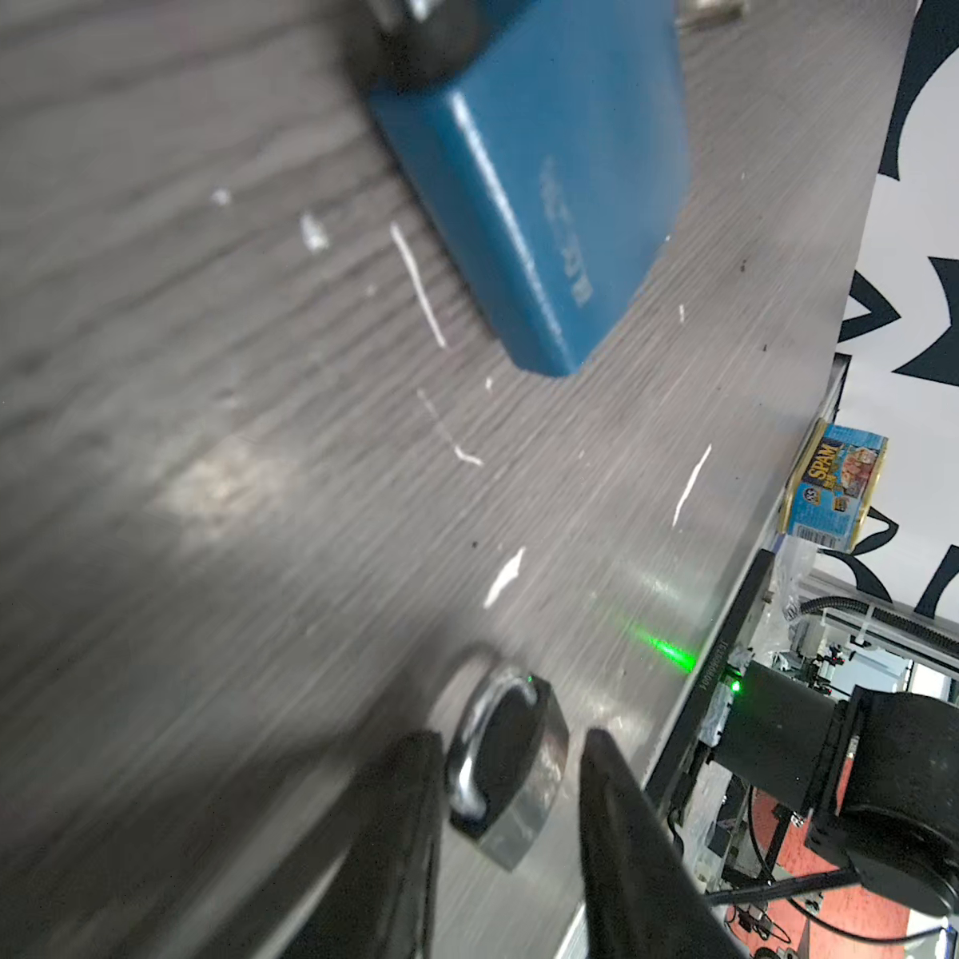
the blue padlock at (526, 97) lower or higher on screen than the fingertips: higher
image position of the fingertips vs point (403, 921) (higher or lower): higher
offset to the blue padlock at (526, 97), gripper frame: 0.3 cm right, 9.4 cm up, 0.0 cm forward
